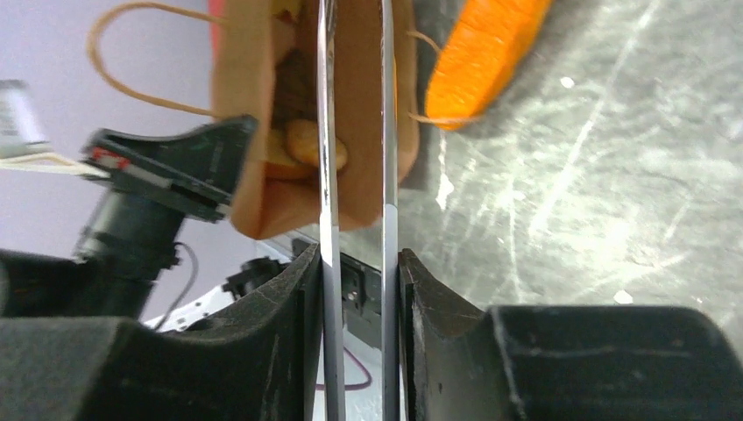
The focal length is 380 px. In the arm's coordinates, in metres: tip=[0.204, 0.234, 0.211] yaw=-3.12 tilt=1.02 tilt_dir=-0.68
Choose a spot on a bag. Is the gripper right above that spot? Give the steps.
Bag: at (274, 203)
Spot straight below the gripper: (592, 183)
Error right in the picture ~ -0.255 m
Error up in the picture ~ -0.047 m
Picture right, in the arm's axes = (cos(yaw), sin(yaw)) = (cos(-3.12), sin(-3.12)) = (-1.000, -0.022)
Picture up, in the arm's axes = (-sin(yaw), cos(yaw)) = (0.022, -1.000)
Move = error right * picture right + error up * picture up = -0.255 * (-1.000, -0.022) + (-0.047) * (0.022, -1.000) = (0.254, 0.053) m
Goal = tip + move = (0.204, 0.234) + (0.254, 0.053) = (0.458, 0.287) m
Distance to move = sqrt(0.254**2 + 0.053**2) = 0.259 m
Lined up (within 0.02 m)? 0.259 >= 0.02, so no
